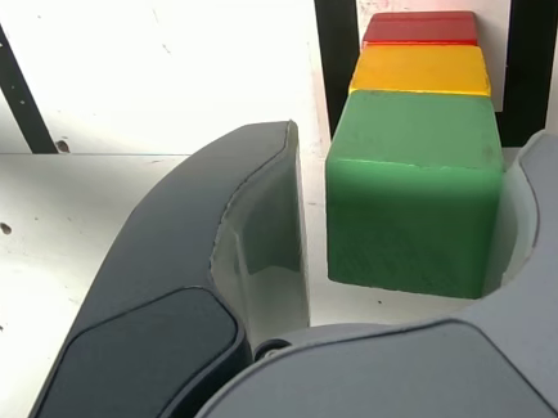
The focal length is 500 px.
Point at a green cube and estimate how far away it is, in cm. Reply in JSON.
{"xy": [414, 171], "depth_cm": 10.7}
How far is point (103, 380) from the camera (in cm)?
6.4
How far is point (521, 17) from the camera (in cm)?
20.0
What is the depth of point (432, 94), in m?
0.14
